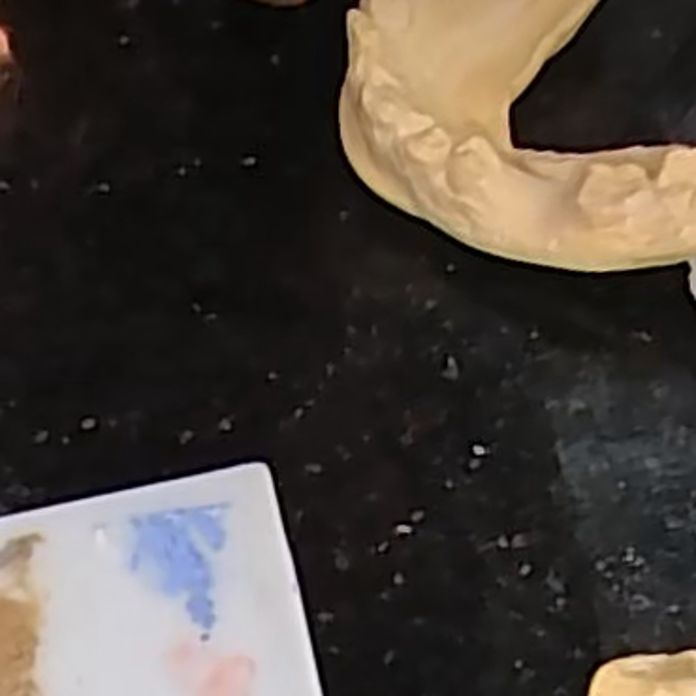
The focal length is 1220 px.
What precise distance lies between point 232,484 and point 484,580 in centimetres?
3.6

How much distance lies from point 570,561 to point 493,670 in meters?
0.02

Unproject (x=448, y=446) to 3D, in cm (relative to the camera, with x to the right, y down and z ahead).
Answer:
(1.4, 1.4, 17.0)

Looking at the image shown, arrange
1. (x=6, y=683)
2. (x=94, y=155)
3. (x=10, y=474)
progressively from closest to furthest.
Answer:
(x=6, y=683), (x=10, y=474), (x=94, y=155)

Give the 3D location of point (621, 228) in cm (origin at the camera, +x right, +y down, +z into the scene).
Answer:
(3.7, -1.6, 16.8)

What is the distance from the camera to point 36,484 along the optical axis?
16.9cm

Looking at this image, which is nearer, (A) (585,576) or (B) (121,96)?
(A) (585,576)

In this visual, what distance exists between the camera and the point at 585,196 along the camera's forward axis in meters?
0.17

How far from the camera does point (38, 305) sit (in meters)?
0.18

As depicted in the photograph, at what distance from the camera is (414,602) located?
0.519 ft

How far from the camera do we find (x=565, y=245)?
0.564 feet

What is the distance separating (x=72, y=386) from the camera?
17.7 cm

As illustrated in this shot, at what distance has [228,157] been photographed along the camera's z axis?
0.654ft

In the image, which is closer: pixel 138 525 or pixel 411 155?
pixel 138 525

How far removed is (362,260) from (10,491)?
0.206ft

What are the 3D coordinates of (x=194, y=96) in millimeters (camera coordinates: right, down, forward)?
(-25, -41, 206)

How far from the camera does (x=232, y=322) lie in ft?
0.60

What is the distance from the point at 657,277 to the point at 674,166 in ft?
0.06

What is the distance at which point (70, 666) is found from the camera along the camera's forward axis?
5.61 inches

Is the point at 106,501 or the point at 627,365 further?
the point at 627,365

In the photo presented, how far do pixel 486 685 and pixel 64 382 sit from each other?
7.5 centimetres

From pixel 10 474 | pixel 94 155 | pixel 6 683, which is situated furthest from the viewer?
pixel 94 155

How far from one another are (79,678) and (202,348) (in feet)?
0.18
